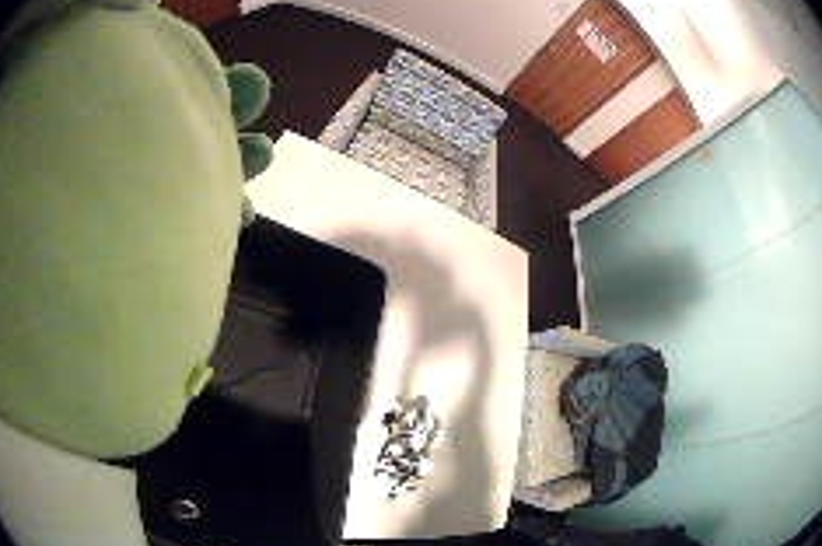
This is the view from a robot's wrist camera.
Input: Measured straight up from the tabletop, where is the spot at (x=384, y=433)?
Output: 0.0 cm.
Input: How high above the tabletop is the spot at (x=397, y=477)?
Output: 7.9 cm.
